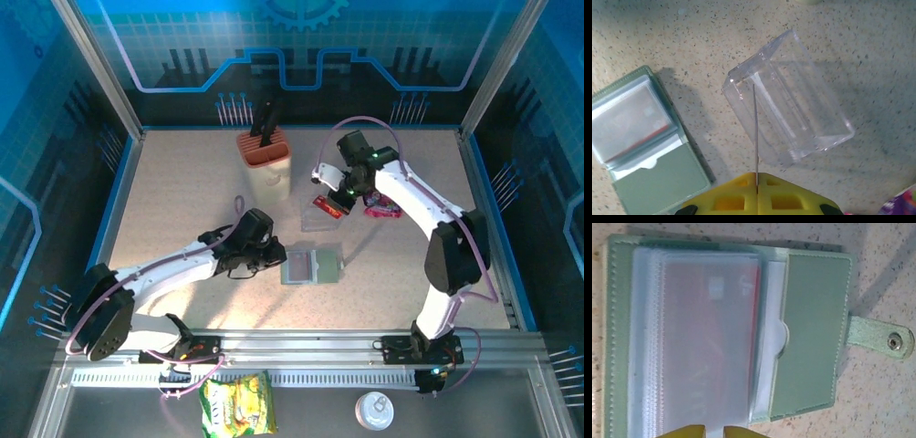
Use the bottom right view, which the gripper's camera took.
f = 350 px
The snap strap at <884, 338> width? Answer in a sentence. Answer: To grasp the snap strap at <884, 338>, the gripper must open about 0.8 inches.
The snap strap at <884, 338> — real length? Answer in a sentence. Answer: From one end to the other, the snap strap at <884, 338> is roughly 1.8 inches.
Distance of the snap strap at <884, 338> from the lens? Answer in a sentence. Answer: Looking through the camera, the snap strap at <884, 338> is about 8.6 inches away.
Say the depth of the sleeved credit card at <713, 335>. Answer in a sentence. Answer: In this image, the depth of the sleeved credit card at <713, 335> is roughly 6.6 inches.
